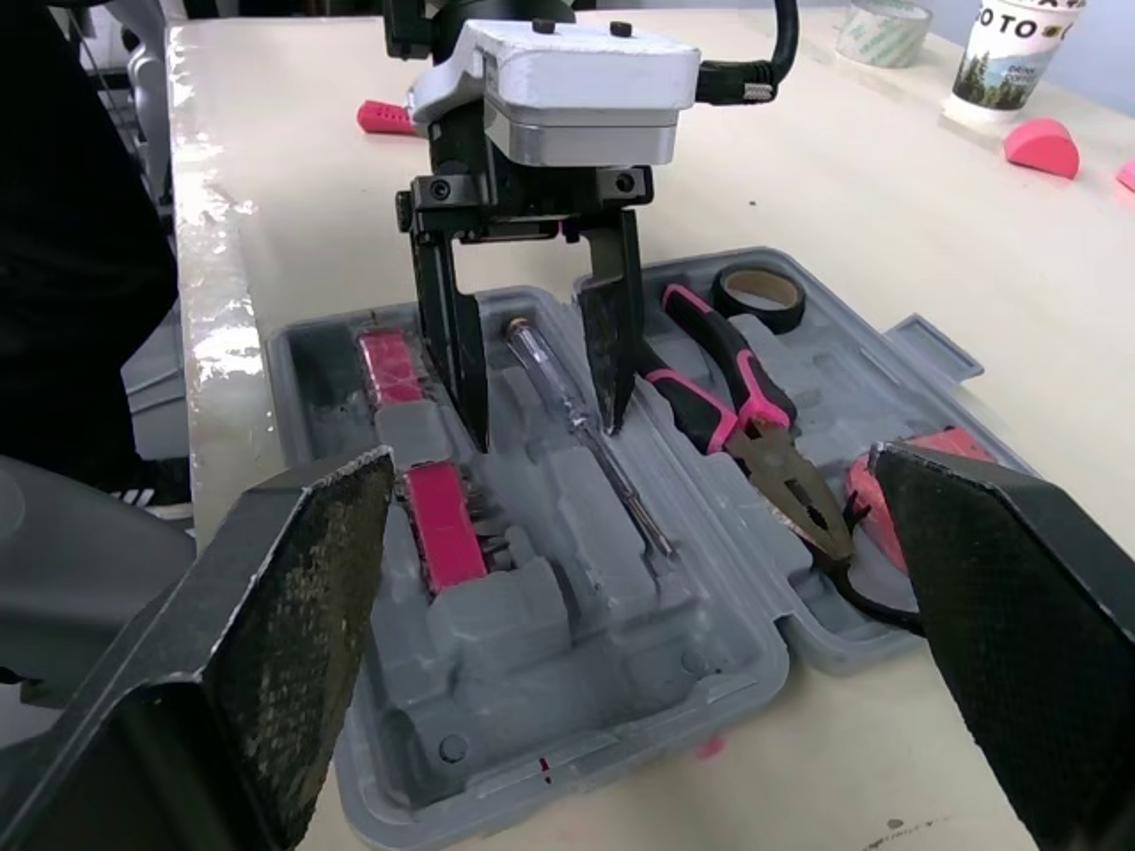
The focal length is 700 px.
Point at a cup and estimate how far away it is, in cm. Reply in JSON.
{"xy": [1018, 36], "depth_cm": 51.0}
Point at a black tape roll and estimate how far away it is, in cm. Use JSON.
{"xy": [767, 284], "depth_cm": 32.4}
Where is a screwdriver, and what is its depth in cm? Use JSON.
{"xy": [561, 398], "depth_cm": 26.7}
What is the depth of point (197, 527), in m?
0.235
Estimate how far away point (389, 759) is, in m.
0.168
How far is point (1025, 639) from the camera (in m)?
0.068
